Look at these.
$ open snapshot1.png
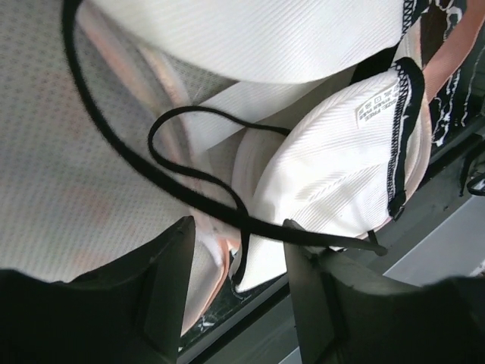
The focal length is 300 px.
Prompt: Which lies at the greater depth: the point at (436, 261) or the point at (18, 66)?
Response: the point at (436, 261)

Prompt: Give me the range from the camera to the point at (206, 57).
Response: 4.0 inches

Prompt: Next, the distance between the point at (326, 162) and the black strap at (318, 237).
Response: 2.4 inches

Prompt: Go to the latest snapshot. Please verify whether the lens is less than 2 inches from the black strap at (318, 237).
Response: no

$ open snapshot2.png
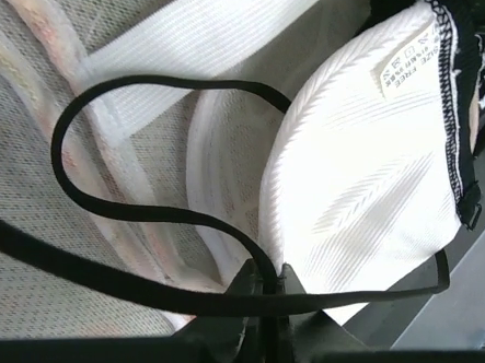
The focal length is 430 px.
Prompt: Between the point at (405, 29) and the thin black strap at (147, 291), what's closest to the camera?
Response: the thin black strap at (147, 291)

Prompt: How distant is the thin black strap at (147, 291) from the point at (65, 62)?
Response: 2.8 inches

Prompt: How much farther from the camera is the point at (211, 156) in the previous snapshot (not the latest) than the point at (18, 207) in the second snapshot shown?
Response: 1.4 inches

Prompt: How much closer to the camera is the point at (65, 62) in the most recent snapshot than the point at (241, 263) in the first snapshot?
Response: 1.5 inches

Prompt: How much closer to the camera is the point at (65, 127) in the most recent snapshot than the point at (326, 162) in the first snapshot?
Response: 1.6 inches

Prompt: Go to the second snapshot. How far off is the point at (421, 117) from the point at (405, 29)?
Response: 1.4 inches

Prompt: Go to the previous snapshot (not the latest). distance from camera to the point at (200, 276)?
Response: 8.7 inches

